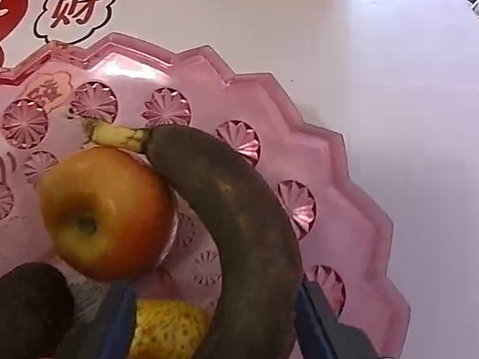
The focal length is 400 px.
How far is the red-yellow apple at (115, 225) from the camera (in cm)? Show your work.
True size ≈ 6.1 cm
Edge pixels: (81, 150), (138, 275)
Apparent size = √((138 - 81)² + (275 - 150)²) = 137 px
Depth = focal length · true size / apparent size = 400 · 6.1 / 137 = 17.8 cm
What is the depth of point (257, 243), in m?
0.153
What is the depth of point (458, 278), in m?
0.206
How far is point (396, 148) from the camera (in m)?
0.250
